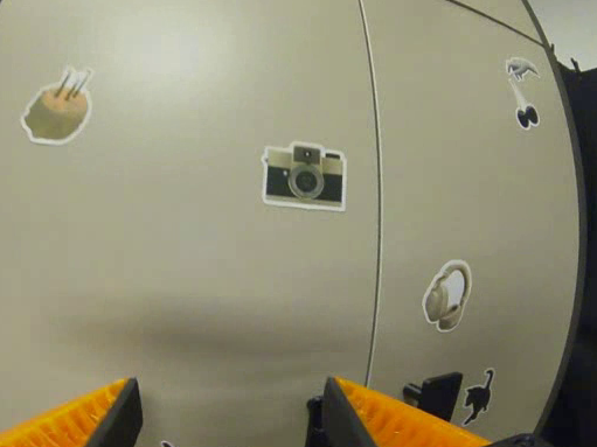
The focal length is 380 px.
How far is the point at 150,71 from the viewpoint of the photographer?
0.164 meters

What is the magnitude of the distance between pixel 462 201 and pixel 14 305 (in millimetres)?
266

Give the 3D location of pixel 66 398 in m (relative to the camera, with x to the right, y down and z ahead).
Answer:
(-0.113, 0.103, 0.142)

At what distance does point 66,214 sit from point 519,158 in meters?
0.309

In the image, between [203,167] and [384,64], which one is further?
[384,64]

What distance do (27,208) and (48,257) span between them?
2.9 centimetres

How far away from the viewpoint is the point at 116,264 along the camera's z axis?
0.511 ft

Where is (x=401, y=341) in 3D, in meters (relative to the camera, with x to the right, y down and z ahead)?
(0.064, 0.079, 0.209)

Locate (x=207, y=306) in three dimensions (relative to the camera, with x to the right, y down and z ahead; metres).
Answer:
(-0.042, 0.045, 0.169)

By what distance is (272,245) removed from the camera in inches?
7.15

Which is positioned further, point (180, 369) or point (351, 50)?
point (351, 50)

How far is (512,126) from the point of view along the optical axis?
0.839 feet

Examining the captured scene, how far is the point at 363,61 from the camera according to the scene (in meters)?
0.208

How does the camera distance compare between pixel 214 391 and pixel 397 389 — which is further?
pixel 397 389

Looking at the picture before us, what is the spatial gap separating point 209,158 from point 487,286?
20.7 centimetres

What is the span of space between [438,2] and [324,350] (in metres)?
0.301

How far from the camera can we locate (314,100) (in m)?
0.194

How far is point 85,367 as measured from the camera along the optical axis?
0.484ft

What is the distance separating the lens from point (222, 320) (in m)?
0.172

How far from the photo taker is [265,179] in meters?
0.182

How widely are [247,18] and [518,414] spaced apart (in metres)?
0.420
